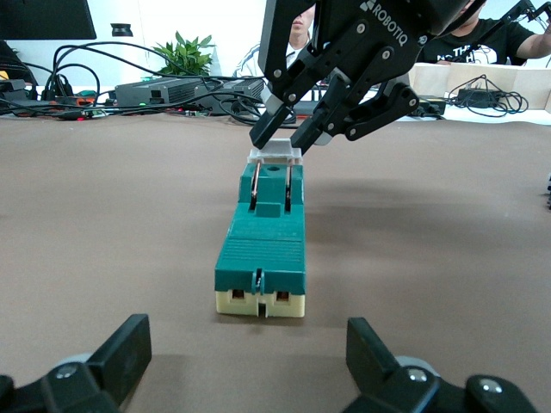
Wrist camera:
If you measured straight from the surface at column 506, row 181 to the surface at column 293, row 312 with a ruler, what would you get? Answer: 298 mm
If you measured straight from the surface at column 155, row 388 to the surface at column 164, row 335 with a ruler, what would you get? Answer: 28 mm
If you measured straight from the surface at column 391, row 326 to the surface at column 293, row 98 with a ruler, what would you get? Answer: 158 mm
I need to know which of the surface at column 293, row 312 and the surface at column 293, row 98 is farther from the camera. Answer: The surface at column 293, row 98
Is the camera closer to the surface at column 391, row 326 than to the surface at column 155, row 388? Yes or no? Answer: No
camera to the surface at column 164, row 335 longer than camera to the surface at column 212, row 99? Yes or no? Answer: No
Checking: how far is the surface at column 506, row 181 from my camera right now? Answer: 339 mm
